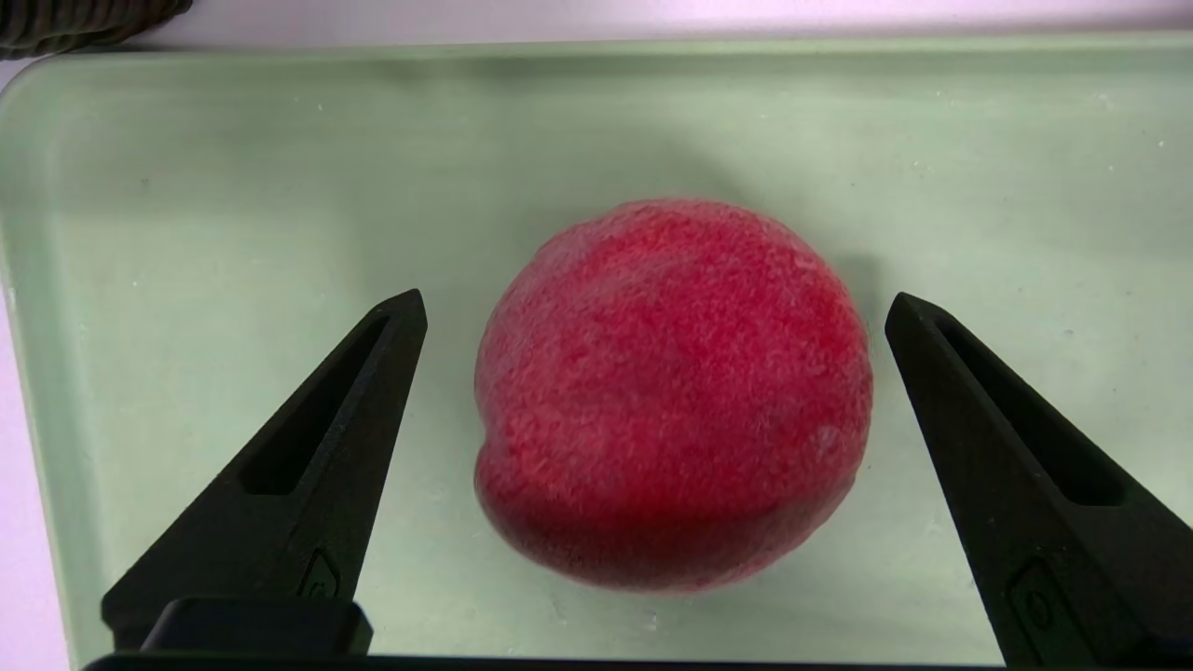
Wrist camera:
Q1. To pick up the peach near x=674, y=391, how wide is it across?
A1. 59 mm

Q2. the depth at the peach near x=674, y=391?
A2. 78 mm

